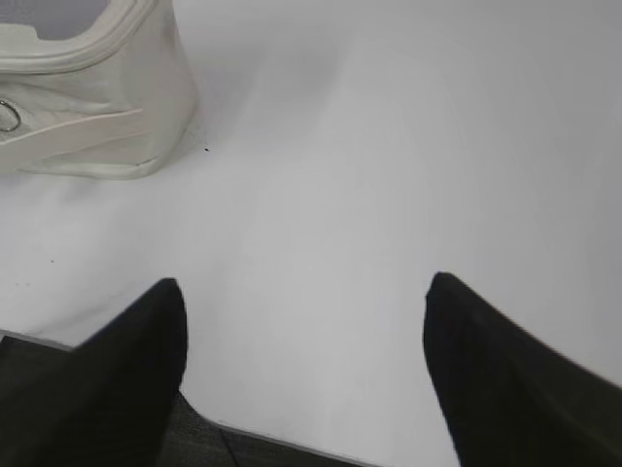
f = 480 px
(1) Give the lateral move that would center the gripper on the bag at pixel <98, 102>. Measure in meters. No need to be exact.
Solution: 0.14 m to the left.
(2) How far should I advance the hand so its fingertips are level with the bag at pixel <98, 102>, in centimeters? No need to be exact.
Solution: 24 cm.
